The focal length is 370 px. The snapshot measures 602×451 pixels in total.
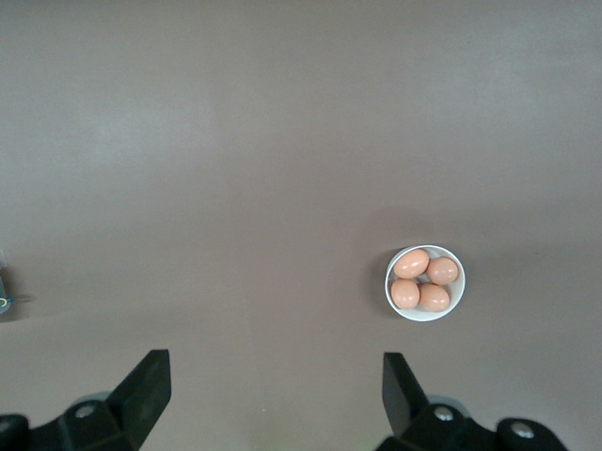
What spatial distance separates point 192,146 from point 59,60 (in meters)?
0.23

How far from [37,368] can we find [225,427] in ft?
1.11

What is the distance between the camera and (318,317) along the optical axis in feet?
1.96

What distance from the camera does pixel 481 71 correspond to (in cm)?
52.2

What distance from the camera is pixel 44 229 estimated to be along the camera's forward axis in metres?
0.57

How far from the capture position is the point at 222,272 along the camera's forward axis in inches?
23.01

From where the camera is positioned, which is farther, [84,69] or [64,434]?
[84,69]

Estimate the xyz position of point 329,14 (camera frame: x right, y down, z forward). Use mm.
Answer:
(37, -300, 510)

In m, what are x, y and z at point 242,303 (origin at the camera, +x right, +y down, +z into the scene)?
(-0.100, 0.126, 0.594)

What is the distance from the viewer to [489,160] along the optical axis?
54.5 centimetres

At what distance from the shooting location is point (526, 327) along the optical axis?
595 millimetres

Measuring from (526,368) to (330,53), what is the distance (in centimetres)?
60.1

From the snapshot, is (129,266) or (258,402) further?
(258,402)

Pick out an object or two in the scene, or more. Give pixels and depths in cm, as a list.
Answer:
- bowl [425, 283]: 55.2 cm

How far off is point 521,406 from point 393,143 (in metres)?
0.50

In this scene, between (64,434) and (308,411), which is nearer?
(64,434)

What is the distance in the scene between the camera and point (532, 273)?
1.895 ft

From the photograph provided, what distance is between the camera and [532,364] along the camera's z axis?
607 mm
